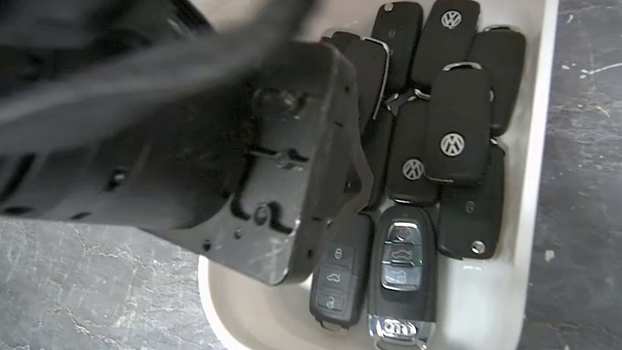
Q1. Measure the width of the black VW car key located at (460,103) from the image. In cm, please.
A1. The black VW car key located at (460,103): about 3.4cm.

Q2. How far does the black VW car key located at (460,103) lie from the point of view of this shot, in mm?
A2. Estimated at 235mm.

